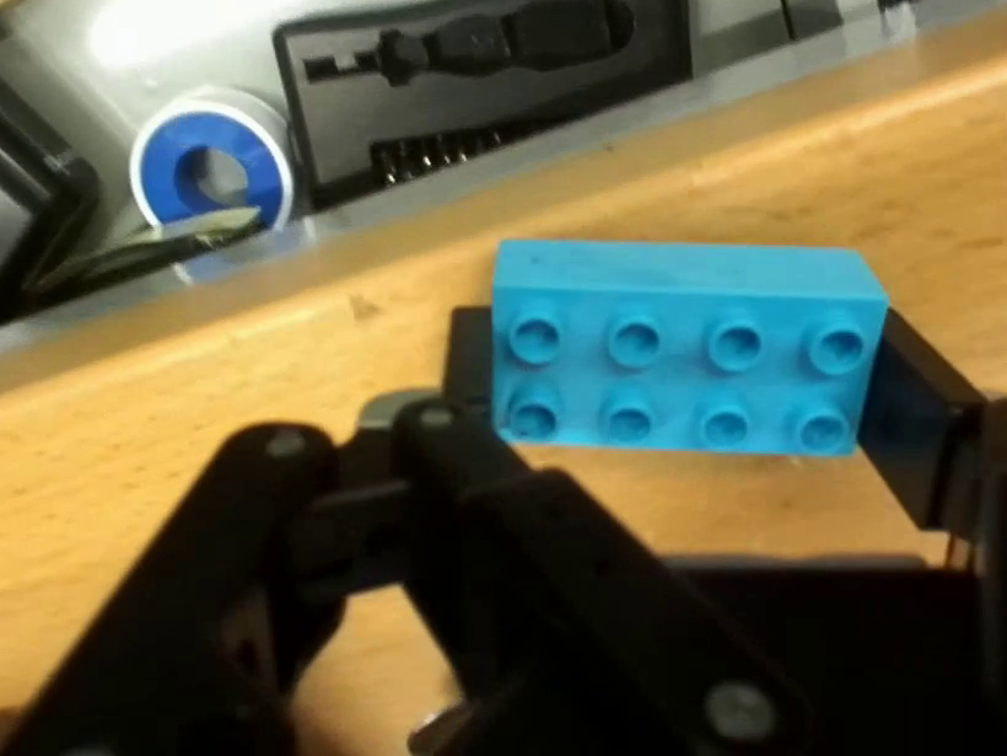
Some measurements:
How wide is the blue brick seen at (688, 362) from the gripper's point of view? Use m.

0.036

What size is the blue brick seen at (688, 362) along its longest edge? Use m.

0.064

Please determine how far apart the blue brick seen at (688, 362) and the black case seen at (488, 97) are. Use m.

0.153

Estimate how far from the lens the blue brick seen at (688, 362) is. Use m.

0.153

